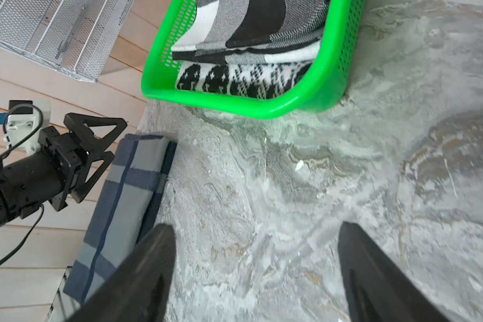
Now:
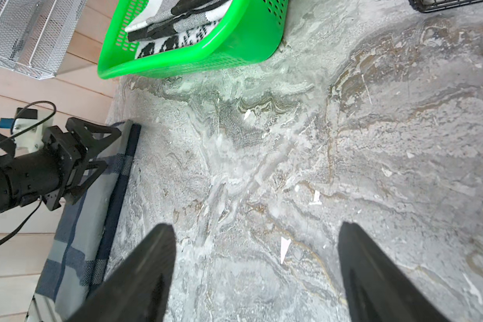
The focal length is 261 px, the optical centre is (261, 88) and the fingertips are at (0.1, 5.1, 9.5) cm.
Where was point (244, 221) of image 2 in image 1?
[294, 286]
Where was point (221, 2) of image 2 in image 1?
[286, 49]
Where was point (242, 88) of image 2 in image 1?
[294, 134]
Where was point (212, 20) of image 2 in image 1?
[270, 62]
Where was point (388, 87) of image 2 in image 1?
[480, 183]
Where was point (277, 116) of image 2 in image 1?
[335, 177]
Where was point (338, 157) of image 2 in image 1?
[412, 247]
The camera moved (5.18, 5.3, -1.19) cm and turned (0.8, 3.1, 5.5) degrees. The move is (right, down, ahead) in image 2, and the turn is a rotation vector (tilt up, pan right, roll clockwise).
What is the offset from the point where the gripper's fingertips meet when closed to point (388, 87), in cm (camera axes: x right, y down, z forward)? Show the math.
Match in image 1: (480, 183)
Lens distortion: small
Without the rotation = (480, 183) rotated by (-0.8, -3.1, -5.5) degrees = (466, 163)
Parallax in x = 466 - 388 = 78 px
Pixels from centre = 466 - 261 = 205 px
Depth = (focal length · move right - pixels from centre · move ahead) / parallax = (261 · 5.18 - 205 · (-1.19)) / 78 = (1351.98 - (-243.95)) / 78 = 1595.93 / 78 = 20.5 cm
Right of the camera = (x - centre x) · depth / focal length = (388 - 261) · 20.5 / 261 = 10.0 cm
Down from the camera = (y - centre y) · depth / focal length = (87 - 88) · 20.5 / 261 = -0.1 cm
From the fingertips = (right, down, depth) - fingertips = (10.0, -0.1, 20.5) - (0.1, 5.1, 9.5) = (9.9, -5.2, 11.0) cm
Between the fingers? no
